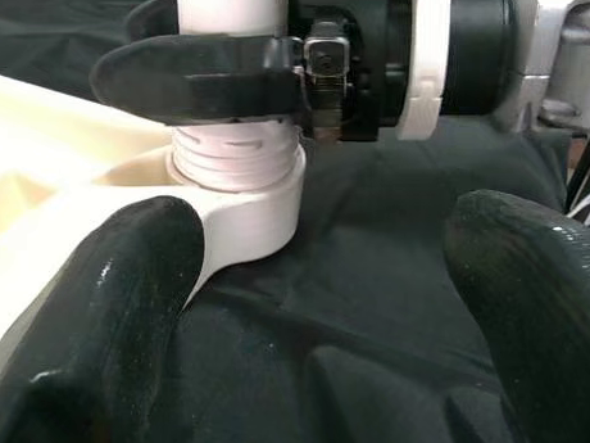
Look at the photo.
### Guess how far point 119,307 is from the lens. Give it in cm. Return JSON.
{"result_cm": 6.4}

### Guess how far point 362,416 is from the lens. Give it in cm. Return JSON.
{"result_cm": 16.7}

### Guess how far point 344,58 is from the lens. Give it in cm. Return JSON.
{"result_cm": 14.3}

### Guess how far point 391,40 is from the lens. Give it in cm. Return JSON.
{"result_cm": 15.3}

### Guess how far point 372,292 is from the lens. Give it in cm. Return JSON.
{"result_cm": 20.7}

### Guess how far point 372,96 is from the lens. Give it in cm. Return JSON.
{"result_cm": 16.1}

